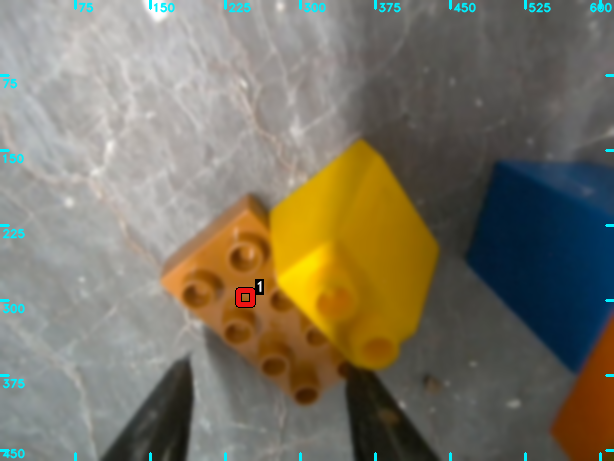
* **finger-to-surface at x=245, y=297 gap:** 30 mm.
